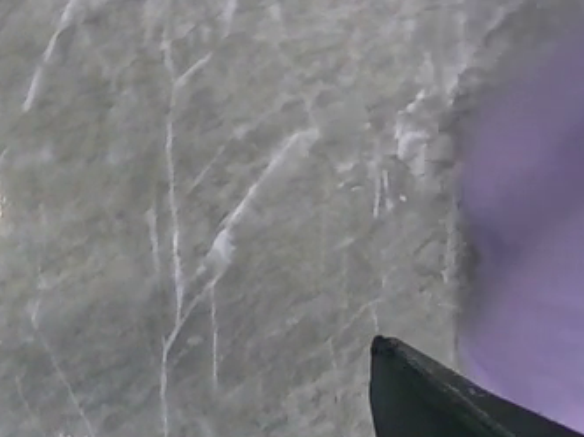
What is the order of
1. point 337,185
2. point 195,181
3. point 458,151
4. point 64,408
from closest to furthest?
1. point 64,408
2. point 195,181
3. point 337,185
4. point 458,151

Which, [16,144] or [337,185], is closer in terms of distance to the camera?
[16,144]

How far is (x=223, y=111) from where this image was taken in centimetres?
39.7

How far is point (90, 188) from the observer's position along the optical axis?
1.194 ft

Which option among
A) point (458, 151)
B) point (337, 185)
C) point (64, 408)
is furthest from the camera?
point (458, 151)

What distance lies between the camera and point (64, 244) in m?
0.356

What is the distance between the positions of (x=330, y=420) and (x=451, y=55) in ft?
0.792

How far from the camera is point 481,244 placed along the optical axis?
45.3cm

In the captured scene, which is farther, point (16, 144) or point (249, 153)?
point (249, 153)

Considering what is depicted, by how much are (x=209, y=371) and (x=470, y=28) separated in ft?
0.902

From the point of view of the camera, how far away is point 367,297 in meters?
0.425

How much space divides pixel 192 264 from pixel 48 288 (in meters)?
0.081

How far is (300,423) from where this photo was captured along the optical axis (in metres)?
0.403

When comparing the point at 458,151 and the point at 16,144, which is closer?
the point at 16,144

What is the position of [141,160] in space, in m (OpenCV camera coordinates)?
(-0.084, -0.032, 0.376)

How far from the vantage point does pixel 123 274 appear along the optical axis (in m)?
0.367

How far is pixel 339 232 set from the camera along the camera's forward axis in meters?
0.421

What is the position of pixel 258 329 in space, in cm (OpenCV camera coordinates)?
(-2.0, 6.4, 39.6)

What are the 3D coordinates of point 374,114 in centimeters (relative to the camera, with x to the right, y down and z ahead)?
(4.9, -6.2, 43.6)

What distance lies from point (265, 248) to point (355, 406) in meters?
0.111

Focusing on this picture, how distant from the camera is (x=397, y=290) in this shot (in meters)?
0.434

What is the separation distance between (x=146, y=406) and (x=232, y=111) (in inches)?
6.85

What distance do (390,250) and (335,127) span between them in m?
0.082
